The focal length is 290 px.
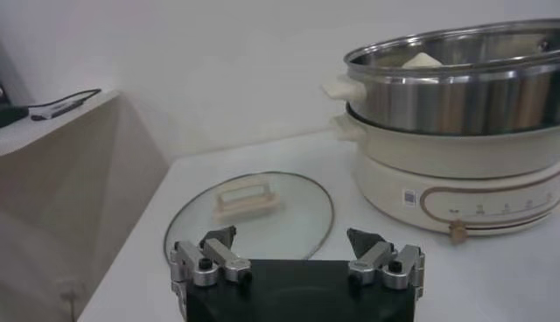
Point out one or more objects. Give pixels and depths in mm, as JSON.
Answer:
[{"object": "steamer", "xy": [455, 131], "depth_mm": 300}, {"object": "cover", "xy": [250, 214], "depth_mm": 488}]

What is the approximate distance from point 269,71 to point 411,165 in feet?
1.422

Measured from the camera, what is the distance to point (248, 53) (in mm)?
656

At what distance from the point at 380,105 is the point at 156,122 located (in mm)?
574

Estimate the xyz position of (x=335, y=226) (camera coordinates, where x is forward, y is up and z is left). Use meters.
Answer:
(0.429, -0.095, -0.081)

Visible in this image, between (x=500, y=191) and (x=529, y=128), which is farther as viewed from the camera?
(x=500, y=191)

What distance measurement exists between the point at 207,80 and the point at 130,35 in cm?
18.7

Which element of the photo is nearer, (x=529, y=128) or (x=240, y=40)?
(x=529, y=128)

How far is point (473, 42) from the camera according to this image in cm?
46.8

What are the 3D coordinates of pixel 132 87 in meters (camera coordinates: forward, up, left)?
(0.679, 0.176, 0.354)

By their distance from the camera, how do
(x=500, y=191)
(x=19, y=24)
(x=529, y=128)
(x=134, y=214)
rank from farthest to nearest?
(x=134, y=214) → (x=19, y=24) → (x=500, y=191) → (x=529, y=128)

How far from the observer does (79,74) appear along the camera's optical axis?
65.9 centimetres

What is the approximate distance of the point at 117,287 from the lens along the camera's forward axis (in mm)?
397

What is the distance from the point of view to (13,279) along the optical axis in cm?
91.4

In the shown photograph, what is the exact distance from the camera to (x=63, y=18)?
0.606 meters

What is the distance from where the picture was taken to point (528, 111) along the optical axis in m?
0.275

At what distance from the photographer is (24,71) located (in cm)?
64.9

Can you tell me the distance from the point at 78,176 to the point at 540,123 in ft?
3.095
